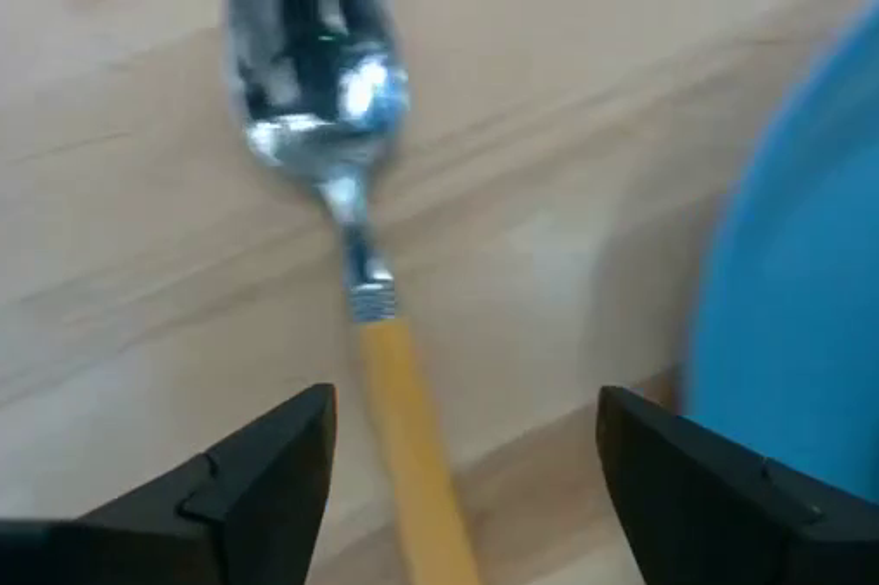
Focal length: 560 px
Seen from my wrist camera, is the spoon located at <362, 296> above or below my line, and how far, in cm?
up: 0.8cm
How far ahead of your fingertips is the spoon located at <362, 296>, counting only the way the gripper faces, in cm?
5.0cm
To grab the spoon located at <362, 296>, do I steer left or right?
left
